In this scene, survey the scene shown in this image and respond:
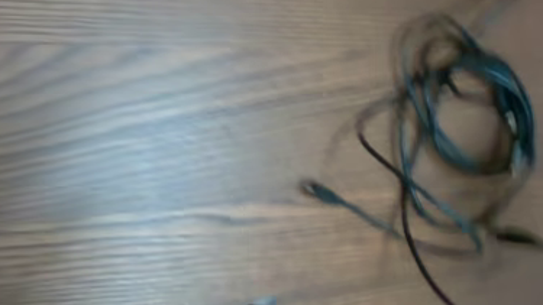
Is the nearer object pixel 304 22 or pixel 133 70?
pixel 133 70

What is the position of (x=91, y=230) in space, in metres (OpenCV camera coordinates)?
(-0.122, 0.053, 0.308)

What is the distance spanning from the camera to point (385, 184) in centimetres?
41.4

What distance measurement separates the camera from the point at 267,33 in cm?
37.7

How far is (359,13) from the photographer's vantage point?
0.417m

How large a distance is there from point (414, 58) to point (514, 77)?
0.390 feet

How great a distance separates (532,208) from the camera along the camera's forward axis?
0.488 metres

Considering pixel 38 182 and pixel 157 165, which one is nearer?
pixel 38 182

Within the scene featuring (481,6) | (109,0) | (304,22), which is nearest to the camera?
(109,0)

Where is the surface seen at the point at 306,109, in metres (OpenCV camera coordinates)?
(0.027, -0.035, 0.387)

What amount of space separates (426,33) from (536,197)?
20.2 centimetres

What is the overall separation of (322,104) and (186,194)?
13.6 cm

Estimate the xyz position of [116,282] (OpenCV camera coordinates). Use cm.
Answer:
(-10.7, 9.0, 31.2)

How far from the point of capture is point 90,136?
313 millimetres

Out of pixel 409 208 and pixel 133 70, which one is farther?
pixel 409 208

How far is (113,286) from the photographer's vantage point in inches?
12.26

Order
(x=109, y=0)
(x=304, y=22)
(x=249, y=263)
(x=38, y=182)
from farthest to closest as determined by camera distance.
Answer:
(x=304, y=22)
(x=249, y=263)
(x=109, y=0)
(x=38, y=182)

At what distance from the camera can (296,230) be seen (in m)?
0.374

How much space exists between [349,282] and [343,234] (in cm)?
4.0

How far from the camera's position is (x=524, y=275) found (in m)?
0.476

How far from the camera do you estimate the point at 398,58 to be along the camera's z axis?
431mm

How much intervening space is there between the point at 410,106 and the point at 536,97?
0.530 feet

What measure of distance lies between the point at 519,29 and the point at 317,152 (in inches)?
10.58
